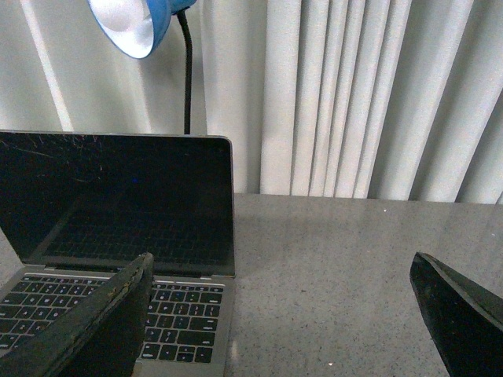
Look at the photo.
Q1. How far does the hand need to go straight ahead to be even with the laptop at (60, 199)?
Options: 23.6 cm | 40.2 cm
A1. 23.6 cm

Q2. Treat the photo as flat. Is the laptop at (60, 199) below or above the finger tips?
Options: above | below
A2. above

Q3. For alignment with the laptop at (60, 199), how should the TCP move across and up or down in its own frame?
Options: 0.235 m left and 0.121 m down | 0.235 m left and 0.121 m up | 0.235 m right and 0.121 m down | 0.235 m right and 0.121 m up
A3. 0.235 m left and 0.121 m down

